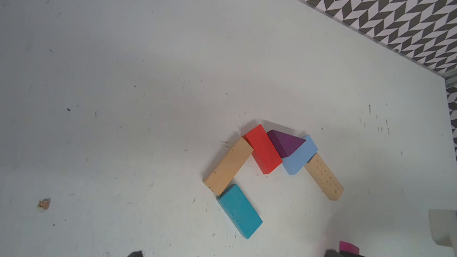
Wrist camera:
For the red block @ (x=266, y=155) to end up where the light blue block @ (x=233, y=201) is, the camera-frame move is 4.8 centimetres to the left, 5.2 centimetres down and 2.7 centimetres back.
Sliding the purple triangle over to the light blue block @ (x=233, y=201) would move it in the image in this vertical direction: down.
